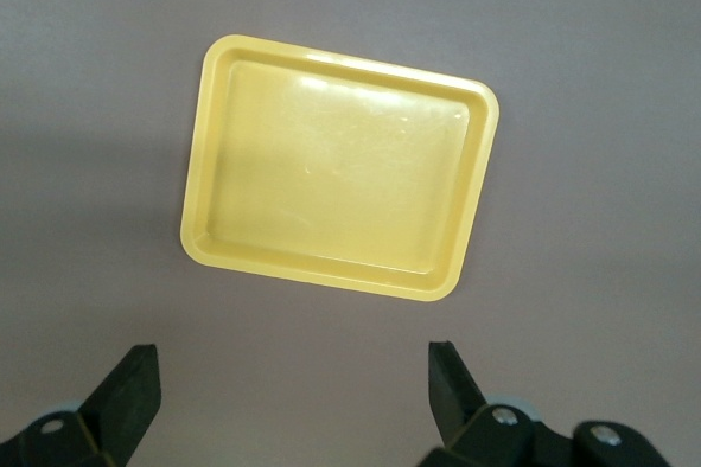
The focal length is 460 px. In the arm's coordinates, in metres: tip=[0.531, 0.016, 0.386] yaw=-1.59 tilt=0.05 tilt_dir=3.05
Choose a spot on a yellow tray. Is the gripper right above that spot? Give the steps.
Yellow tray: at (338, 165)
Going straight down, the gripper lands at: (313, 181)
Error right in the image ≈ 0.031 m
Error up in the image ≈ 0.020 m
Image right, in the arm's axes = (cos(yaw), sin(yaw)) = (cos(-1.59), sin(-1.59)) = (-0.019, -1.000)
Image up, in the arm's axes = (-sin(yaw), cos(yaw)) = (1.000, -0.019)
Move = error right × image right + error up × image up = 0.031 × (-0.019, -1.000) + 0.020 × (1.000, -0.019) = (0.019, -0.031) m
Goal = tip + move = (0.531, 0.016) + (0.019, -0.031) = (0.550, -0.015) m
Distance to move = √(0.019² + (-0.031)²) = 0.036 m
Lined up (within 0.02 m)? 0.036 ≥ 0.02, so no
